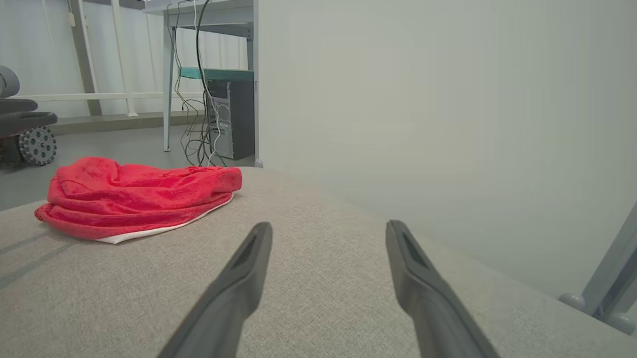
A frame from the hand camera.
In this picture, how far from the camera is the spot at pixel <149, 67>? (Unit: metres)

~2.47 meters

Report the depth value at the spot at pixel <337, 126>. (Unit: metres)

~0.78 meters

Tell me if the spot at pixel <187, 140> is nearer to the camera than 1 meter. Write 1 for yes and 0 for no.

0

How far does the camera sit from the spot at pixel <62, 61>? (Unit: metres)

~2.07 meters

Between the spot at pixel <236, 82> and the spot at pixel <75, 18>, which is further from where the shot was taken?

the spot at pixel <75, 18>

Can you tell how far the spot at pixel <492, 192> is from the camera? (Unit: metres)

~0.54 meters

